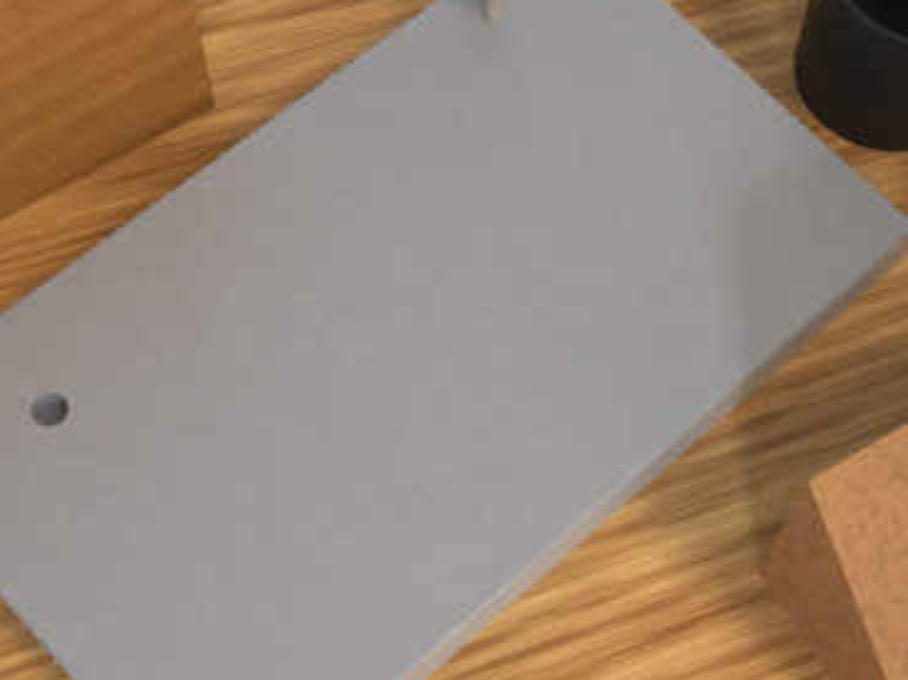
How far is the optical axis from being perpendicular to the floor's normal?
64°
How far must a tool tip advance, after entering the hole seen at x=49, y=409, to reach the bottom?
0.2 inches
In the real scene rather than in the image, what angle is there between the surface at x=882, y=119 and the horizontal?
88°
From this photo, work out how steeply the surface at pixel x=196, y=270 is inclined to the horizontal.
0°
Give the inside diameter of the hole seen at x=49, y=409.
0.2 inches
